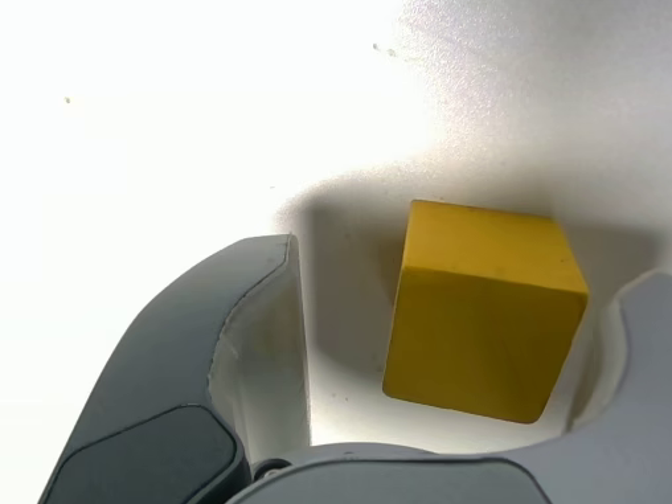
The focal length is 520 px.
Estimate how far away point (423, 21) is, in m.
0.120
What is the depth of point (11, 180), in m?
0.174
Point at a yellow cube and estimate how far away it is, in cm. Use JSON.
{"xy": [483, 308], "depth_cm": 11.4}
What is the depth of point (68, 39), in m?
0.143
